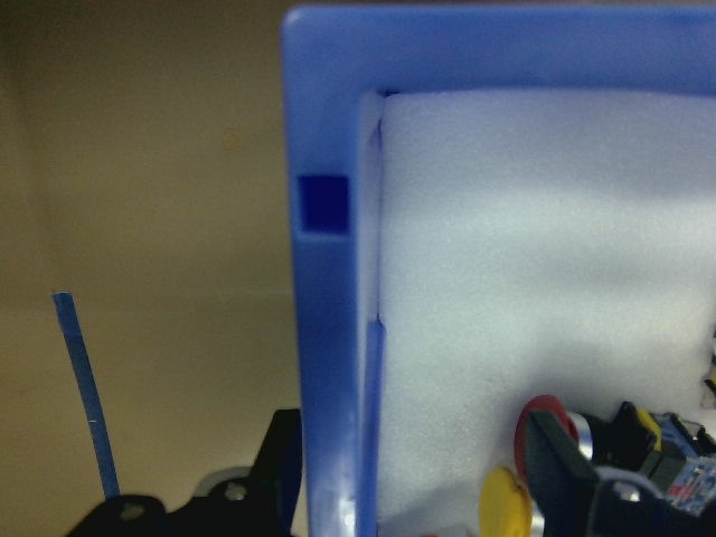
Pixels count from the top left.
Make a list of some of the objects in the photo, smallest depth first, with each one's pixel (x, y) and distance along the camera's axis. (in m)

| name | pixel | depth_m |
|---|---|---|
| blue plastic bin | [341, 65] | 0.076 |
| black electronic component | [666, 470] | 0.192 |
| black electronic component | [623, 442] | 0.200 |
| red round object | [549, 403] | 0.205 |
| blue tape strip | [63, 301] | 0.248 |

